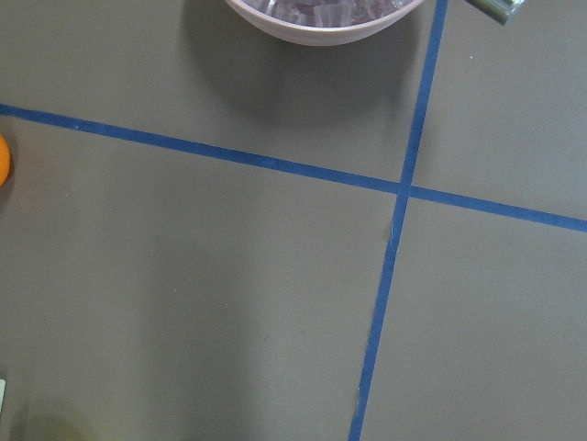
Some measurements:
camera to pixel column 404, row 74 distance pls
Answer in centimetres.
Answer:
37.1 cm or so.
Tell me how far into the scene pixel column 481, row 339 sits, measured from the camera. Answer in centimetres.
Answer:
Depth: 37.5 cm.
Estimate the true distance between pixel column 404, row 74 and pixel column 481, row 339. Answer in centimetres.
Answer:
My estimate is 24.3 cm.
What depth would a depth sensor at the camera report for pixel column 147, row 296? Answer in centimetres.
Answer:
36.7 cm from the camera.
Please report the distance between the lens and pixel column 492, row 231. Answer in centimetres.
Answer:
37.5 cm, roughly.
